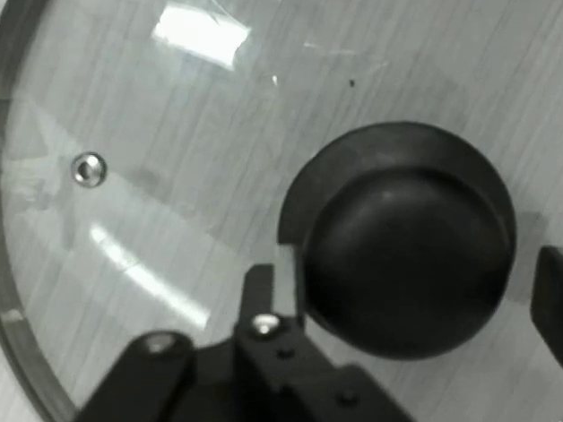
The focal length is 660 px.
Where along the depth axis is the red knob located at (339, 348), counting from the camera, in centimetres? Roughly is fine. no red knob in this image
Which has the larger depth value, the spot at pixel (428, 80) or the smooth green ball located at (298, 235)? can't see any smooth green ball
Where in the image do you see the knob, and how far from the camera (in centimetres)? (406, 266), 15cm
